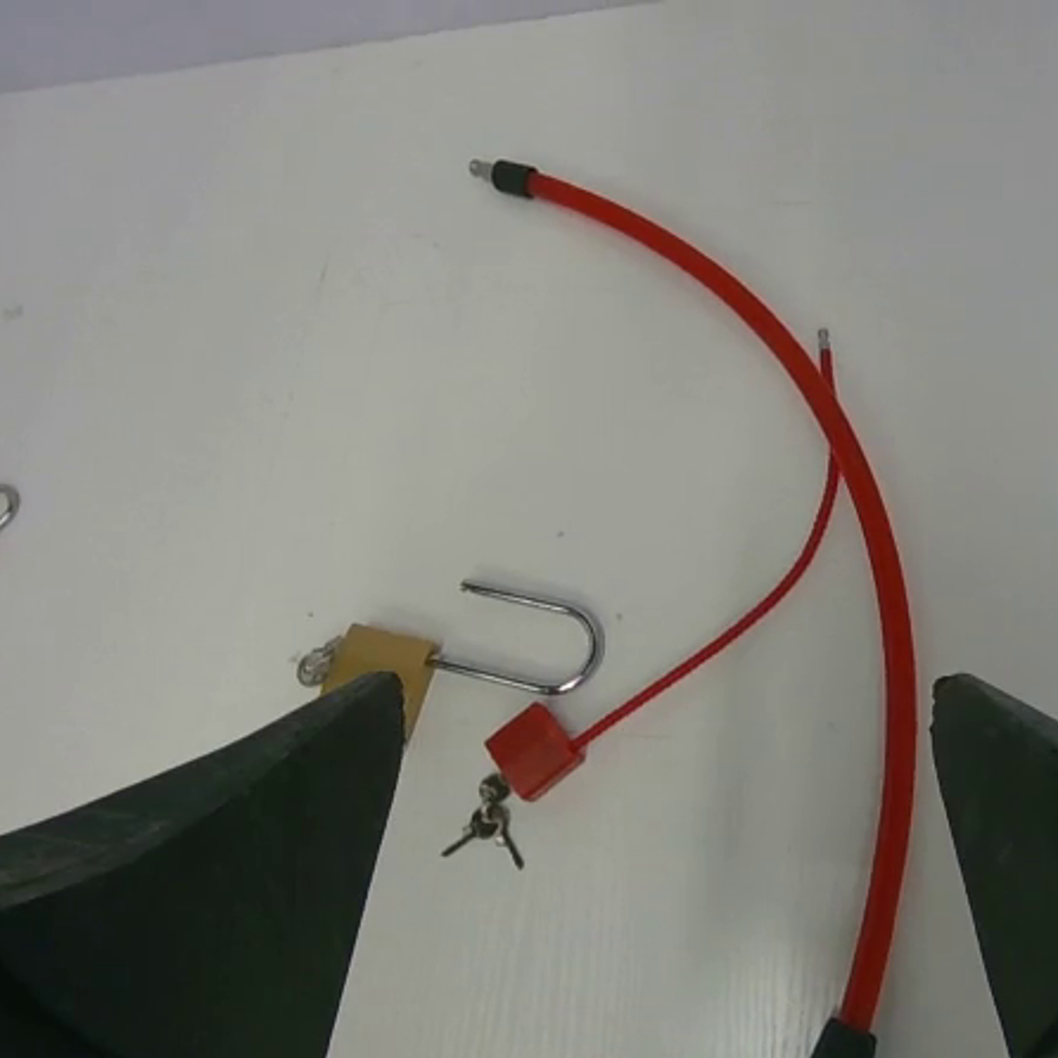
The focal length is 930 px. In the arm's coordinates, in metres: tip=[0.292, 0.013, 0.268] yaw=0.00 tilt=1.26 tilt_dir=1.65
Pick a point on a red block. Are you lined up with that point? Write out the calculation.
Red block: at (530, 750)
Going straight down, the gripper lands at: (821, 852)
Offset right in the image ~ -0.123 m
Offset up in the image ~ 0.043 m
Image right, in the arm's axes = (cos(yaw), sin(yaw)) = (cos(0.00), sin(0.00)) = (1.000, 0.000)
Image up, in the arm's axes = (-sin(yaw), cos(yaw)) = (0.000, 1.000)
Move = offset right * image right + offset up * image up = -0.123 * (1.000, 0.000) + 0.043 * (0.000, 1.000) = (-0.123, 0.043) m
Goal = tip + move = (0.292, 0.013) + (-0.123, 0.043) = (0.169, 0.056) m
Length of the move = sqrt((-0.123)**2 + 0.043**2) = 0.130 m
Lined up (within 0.02 m)? 0.130 >= 0.02, so no
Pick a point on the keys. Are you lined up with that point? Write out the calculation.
Keys: at (485, 824)
Going straight down, the gripper lands at: (821, 852)
Offset right in the image ~ -0.149 m
Offset up in the image ~ 0.014 m
Image right, in the arm's axes = (cos(yaw), sin(yaw)) = (cos(0.00), sin(0.00)) = (1.000, 0.000)
Image up, in the arm's axes = (-sin(yaw), cos(yaw)) = (0.000, 1.000)
Move = offset right * image right + offset up * image up = -0.149 * (1.000, 0.000) + 0.014 * (0.000, 1.000) = (-0.149, 0.014) m
Goal = tip + move = (0.292, 0.013) + (-0.149, 0.014) = (0.143, 0.027) m
Length of the move = sqrt((-0.149)**2 + 0.014**2) = 0.150 m
Lined up (within 0.02 m)? 0.150 >= 0.02, so no
